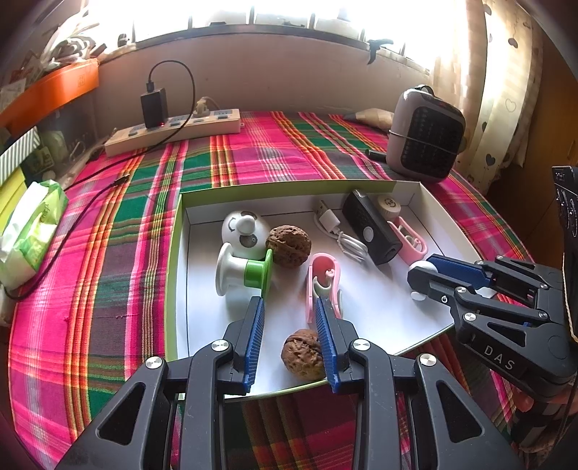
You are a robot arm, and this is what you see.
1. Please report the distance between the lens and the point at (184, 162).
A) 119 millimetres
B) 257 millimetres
B) 257 millimetres
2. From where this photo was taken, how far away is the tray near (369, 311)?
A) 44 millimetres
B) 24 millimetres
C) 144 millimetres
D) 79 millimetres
C) 144 millimetres
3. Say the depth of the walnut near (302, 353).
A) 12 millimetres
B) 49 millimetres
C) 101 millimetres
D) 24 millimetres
C) 101 millimetres
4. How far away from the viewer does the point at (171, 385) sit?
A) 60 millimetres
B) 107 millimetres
A) 60 millimetres
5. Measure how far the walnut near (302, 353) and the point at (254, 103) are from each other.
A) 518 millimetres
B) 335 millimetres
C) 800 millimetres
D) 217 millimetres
A) 518 millimetres
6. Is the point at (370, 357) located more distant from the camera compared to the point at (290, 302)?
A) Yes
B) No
B) No
